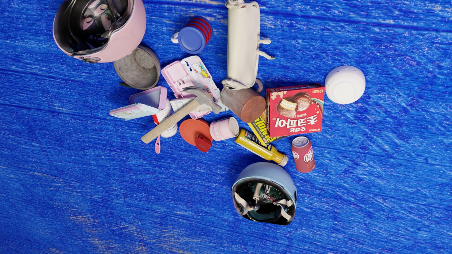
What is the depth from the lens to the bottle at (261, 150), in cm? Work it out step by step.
Edge pixels: (238, 135), (287, 163)
Real span parallel to the image plane ≈ 18.7 cm
Span in pixels = √((287 − 238)² + (163 − 135)²) = 56 px
Focal length ≈ 320 px
Distance from the camera = focal length × real span ÷ span in pixels = 320 × 18.7 ÷ 56 = 106.9 cm
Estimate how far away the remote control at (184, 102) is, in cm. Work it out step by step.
Edge pixels: (171, 107), (210, 107)
Real span parallel to the image plane ≈ 12.0 cm
Span in pixels = 210 − 171 = 39 px
Distance from the camera = focal length × real span ÷ span in pixels = 320 × 12.0 ÷ 39 = 98.5 cm
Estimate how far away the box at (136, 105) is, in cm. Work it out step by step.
Edge pixels: (109, 114), (166, 95)
Real span parallel to the image plane ≈ 18.8 cm
Span in pixels = √((166 − 109)² + (114 − 95)²) = 60 px
Distance from the camera = focal length × real span ÷ span in pixels = 320 × 18.8 ÷ 60 = 100.3 cm
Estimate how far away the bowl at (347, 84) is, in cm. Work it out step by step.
Edge pixels: (324, 84), (365, 84)
Real span parallel to the image plane ≈ 10.9 cm
Span in pixels = 365 − 324 = 41 px
Distance from the camera = focal length × real span ÷ span in pixels = 320 × 10.9 ÷ 41 = 85.1 cm
